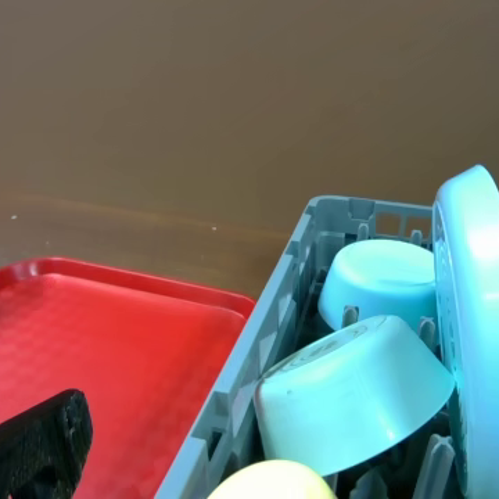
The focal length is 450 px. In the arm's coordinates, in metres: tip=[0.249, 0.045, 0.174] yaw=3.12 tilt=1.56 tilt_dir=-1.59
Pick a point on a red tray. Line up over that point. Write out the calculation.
Red tray: pixel (64, 325)
Spot straight below the gripper: below the image
Gap right in the image ≈ -0.214 m
Gap up in the image ≈ 0.275 m
Image right, in the arm's axes = (cos(yaw), sin(yaw)) = (cos(3.12), sin(3.12)) = (-1.000, 0.022)
Image up, in the arm's axes = (-sin(yaw), cos(yaw)) = (-0.022, -1.000)
Move = gap right × image right + gap up × image up = -0.214 × (-1.000, 0.022) + 0.275 × (-0.022, -1.000) = (0.208, -0.280) m
Target = tip + move = (0.249, 0.045) + (0.208, -0.280) = (0.457, -0.235) m
Distance to move = √(0.208² + (-0.280)²) = 0.349 m
Lined up before moving (within 0.02 m)? 0.349 ≥ 0.02, so no
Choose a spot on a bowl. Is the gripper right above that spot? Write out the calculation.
Bowl: pixel (359, 388)
Spot straight below the gripper: below the image
Gap right in the image ≈ 0.030 m
Gap up in the image ≈ 0.093 m
Image right, in the arm's axes = (cos(yaw), sin(yaw)) = (cos(3.12), sin(3.12)) = (-1.000, 0.022)
Image up, in the arm's axes = (-sin(yaw), cos(yaw)) = (-0.022, -1.000)
Move = gap right × image right + gap up × image up = 0.030 × (-1.000, 0.022) + 0.093 × (-0.022, -1.000) = (-0.032, -0.092) m
Target = tip + move = (0.249, 0.045) + (-0.032, -0.092) = (0.217, -0.047) m
Distance to move = √((-0.032)² + (-0.092)²) = 0.097 m
Lined up (within 0.02 m)? 0.097 ≥ 0.02, so no
